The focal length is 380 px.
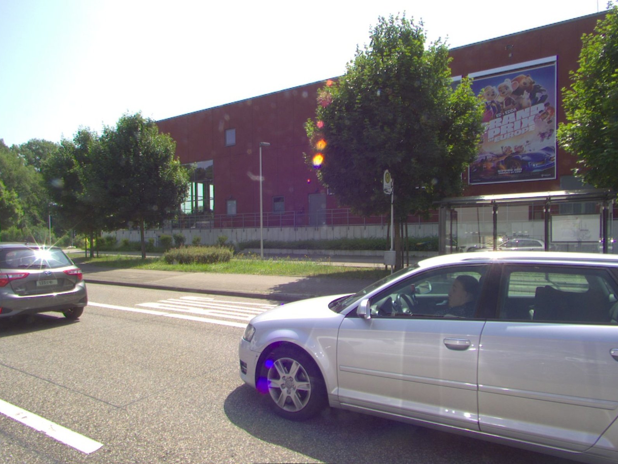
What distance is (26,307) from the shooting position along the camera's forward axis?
6175 mm

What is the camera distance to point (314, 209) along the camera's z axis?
28524 millimetres

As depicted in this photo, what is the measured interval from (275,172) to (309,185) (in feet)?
11.0

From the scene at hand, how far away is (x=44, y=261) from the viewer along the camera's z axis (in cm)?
690

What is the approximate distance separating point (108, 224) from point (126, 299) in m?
12.8

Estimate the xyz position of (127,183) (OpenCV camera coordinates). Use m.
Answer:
(-9.69, -2.48, 19.88)

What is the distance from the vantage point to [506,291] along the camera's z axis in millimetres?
2622

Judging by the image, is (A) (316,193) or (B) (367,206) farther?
(A) (316,193)

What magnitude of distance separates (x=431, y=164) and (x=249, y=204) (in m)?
21.5

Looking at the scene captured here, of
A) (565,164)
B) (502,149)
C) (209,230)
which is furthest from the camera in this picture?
(209,230)

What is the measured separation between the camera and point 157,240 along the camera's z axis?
34.5 metres

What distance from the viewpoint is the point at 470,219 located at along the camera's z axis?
76.5 ft

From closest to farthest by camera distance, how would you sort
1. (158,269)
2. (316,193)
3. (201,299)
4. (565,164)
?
(201,299) → (158,269) → (565,164) → (316,193)

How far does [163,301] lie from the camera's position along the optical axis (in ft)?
32.1

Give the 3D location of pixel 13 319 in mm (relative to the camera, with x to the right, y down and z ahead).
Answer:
(-5782, 1643, 7133)

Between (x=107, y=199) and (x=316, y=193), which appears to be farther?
(x=316, y=193)

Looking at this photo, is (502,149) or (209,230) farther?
(209,230)

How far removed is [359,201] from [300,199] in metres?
15.9

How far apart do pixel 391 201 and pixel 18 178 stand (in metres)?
87.1

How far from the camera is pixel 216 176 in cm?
3310

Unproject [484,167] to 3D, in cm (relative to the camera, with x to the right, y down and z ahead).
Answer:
(1032, -367, 2292)

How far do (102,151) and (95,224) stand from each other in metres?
7.37

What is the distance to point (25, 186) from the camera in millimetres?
77115
